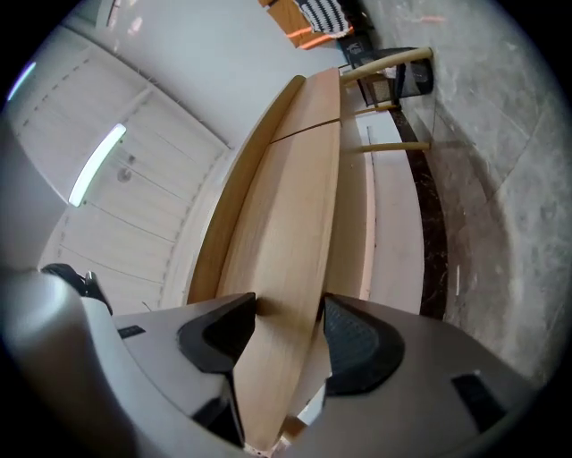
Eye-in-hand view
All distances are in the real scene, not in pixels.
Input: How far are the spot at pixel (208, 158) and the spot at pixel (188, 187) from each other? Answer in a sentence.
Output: The real-world distance between the spot at pixel (208, 158) and the spot at pixel (188, 187) is approximately 0.75 m.
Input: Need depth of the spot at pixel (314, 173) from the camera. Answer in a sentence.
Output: From where the picture was taken, the spot at pixel (314, 173) is about 0.11 m away.
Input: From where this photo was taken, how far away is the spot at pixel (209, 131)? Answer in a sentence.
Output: Along the camera's viewing axis, the spot at pixel (209, 131) is 2.06 m out.
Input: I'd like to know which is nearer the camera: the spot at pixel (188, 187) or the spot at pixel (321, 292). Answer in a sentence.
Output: The spot at pixel (188, 187) and the spot at pixel (321, 292) differ in depth, and the closer of them is the spot at pixel (321, 292).
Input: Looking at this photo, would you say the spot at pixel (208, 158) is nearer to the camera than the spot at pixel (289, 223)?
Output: nope
